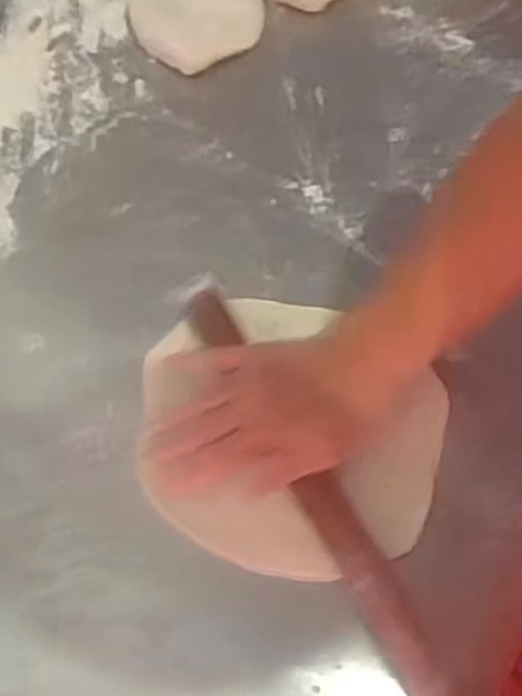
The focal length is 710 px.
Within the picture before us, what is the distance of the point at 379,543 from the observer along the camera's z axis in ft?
1.530

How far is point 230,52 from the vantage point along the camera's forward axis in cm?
63.3

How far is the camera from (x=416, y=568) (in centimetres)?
46.2

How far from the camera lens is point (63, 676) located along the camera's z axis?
43.6cm

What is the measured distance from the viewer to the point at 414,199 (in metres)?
0.590

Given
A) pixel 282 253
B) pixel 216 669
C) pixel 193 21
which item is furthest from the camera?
pixel 193 21

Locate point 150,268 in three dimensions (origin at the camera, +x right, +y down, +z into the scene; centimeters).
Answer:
(-8.4, -5.5, 55.8)

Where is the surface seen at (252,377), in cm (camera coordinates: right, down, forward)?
(-0.6, 2.2, 46.3)

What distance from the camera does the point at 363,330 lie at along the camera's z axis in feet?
1.497

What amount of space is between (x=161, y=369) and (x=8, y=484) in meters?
0.138

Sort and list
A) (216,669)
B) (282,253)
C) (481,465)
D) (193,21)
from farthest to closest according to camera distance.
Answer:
(193,21), (282,253), (481,465), (216,669)

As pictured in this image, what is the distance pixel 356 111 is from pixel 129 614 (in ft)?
1.402

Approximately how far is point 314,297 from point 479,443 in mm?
160

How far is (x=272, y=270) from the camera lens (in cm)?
55.9

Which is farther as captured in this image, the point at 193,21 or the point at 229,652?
the point at 193,21

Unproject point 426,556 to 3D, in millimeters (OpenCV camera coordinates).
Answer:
(112, 142, 466)

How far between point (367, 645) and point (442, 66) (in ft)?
1.496

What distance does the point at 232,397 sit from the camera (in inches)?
18.22

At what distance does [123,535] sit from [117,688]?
103 mm

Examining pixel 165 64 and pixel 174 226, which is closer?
pixel 174 226

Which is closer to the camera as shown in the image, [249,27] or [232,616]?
[232,616]

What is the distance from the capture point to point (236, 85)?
62.6cm

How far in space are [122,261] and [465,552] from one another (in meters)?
0.330
